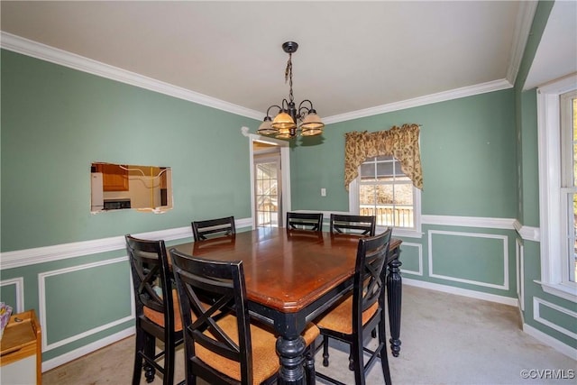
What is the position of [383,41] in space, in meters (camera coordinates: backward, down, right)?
(-2.01, -1.14, 0.72)

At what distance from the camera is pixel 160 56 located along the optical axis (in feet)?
7.22

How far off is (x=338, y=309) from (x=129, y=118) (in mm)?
2455

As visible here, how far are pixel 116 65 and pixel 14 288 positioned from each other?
1890 millimetres

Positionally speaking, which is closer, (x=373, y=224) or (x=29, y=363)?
(x=29, y=363)

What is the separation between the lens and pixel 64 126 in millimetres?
2121

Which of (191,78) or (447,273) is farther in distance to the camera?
(447,273)

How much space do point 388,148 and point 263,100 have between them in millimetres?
1743

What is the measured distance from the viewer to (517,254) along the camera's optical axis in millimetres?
2682

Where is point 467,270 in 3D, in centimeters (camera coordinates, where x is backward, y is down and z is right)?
(-312, 90, 208)

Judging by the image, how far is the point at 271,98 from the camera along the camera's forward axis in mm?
3250

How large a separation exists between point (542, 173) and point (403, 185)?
151 cm

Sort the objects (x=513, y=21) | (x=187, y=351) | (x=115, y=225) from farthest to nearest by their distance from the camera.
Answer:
(x=115, y=225)
(x=513, y=21)
(x=187, y=351)

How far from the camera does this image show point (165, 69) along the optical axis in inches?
96.3

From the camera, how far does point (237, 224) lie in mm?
3564

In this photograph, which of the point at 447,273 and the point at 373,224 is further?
the point at 447,273

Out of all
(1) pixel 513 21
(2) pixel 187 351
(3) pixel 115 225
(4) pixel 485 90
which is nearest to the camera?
(2) pixel 187 351

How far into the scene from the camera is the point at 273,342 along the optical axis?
1.32 m

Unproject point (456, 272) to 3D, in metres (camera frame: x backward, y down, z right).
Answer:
(-3.18, 0.95, 2.00)

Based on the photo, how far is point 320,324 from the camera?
5.25ft

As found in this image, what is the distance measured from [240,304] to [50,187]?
1974 mm

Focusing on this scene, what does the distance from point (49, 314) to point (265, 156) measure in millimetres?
3988

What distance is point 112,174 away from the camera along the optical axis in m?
2.83
